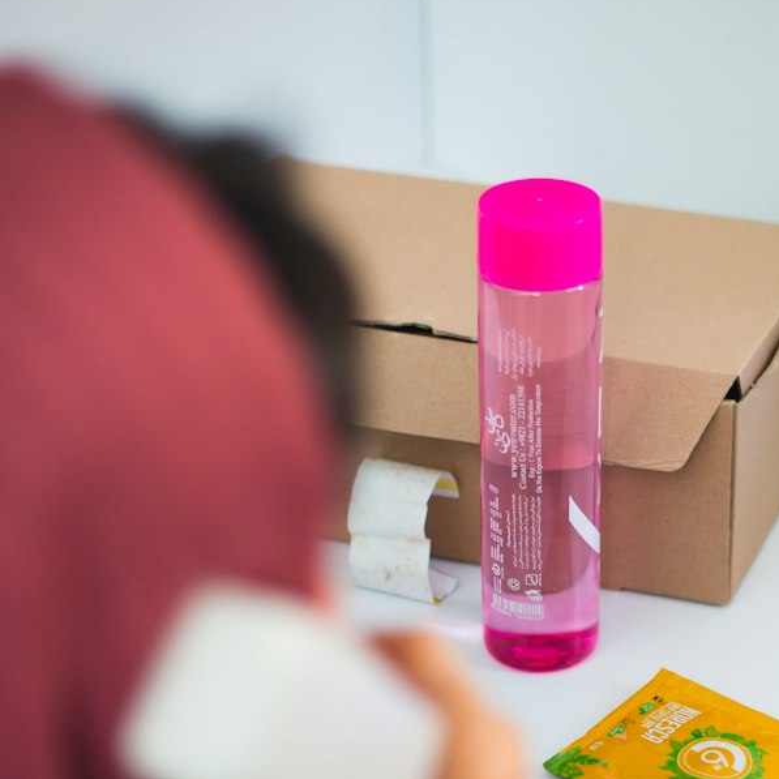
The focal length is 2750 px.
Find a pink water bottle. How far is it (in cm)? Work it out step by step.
Location: (542, 419)
Endpoints: (542, 179), (542, 668)
Span in the image = 668 − 179 = 489 px
Actual span ≈ 23.0 cm
Distance from the camera = focal length × actual span / span in the image = 2750 × 23.0 / 489 = 129.3 cm
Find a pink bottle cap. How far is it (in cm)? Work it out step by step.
Location: (540, 235)
Endpoints: (478, 235), (600, 235)
Span in the image = 600 − 478 = 122 px
Actual span ≈ 5.6 cm
Distance from the camera = focal length × actual span / span in the image = 2750 × 5.6 / 122 = 126.2 cm
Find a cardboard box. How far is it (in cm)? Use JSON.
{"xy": [660, 368], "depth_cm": 134.0}
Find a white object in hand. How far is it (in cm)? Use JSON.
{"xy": [282, 724], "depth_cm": 77.3}
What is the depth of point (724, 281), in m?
1.441
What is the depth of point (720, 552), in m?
1.374
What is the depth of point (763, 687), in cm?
132.3
